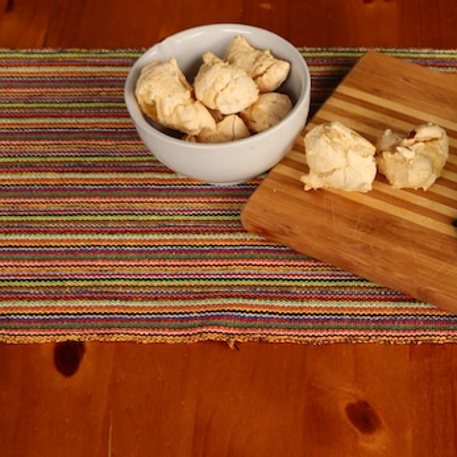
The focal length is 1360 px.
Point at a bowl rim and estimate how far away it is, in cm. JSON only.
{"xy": [187, 36], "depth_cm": 110.8}
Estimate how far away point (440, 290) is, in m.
1.021
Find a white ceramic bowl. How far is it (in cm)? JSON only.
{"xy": [233, 152], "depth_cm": 104.7}
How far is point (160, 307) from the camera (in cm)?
104.2
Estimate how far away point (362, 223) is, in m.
1.062
